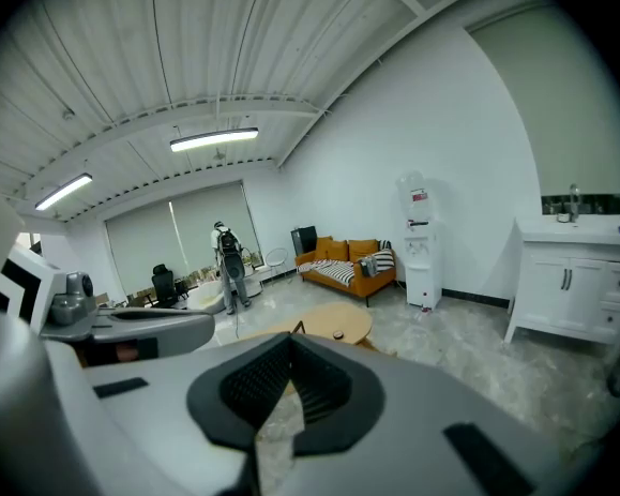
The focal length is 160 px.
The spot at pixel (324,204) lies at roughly 2.780 m from the camera.
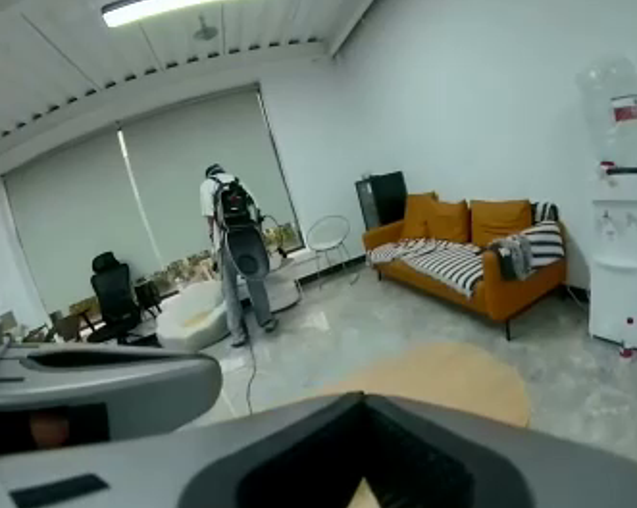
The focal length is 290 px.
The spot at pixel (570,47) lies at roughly 0.923 m from the camera.
